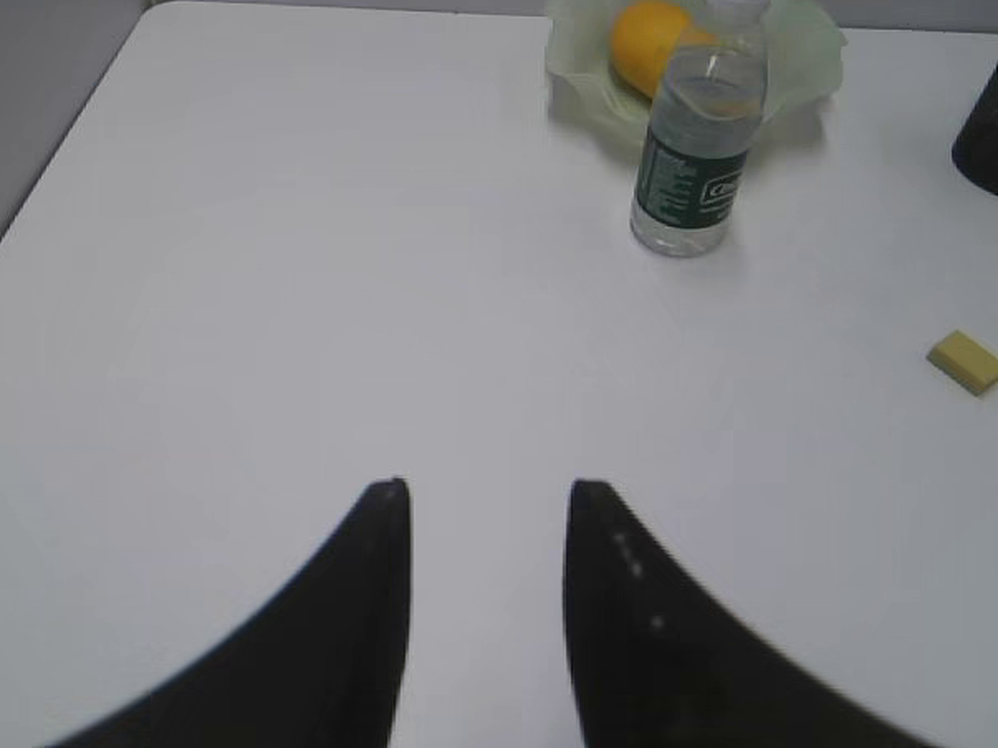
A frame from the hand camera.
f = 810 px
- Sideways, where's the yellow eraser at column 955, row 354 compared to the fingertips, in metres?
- For the yellow eraser at column 955, row 354: 0.256 m to the right.
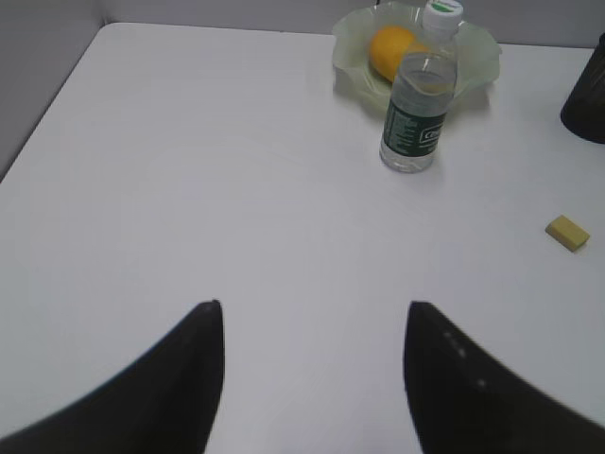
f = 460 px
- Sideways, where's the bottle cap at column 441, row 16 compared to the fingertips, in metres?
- For the bottle cap at column 441, row 16: 0.110 m to the right.
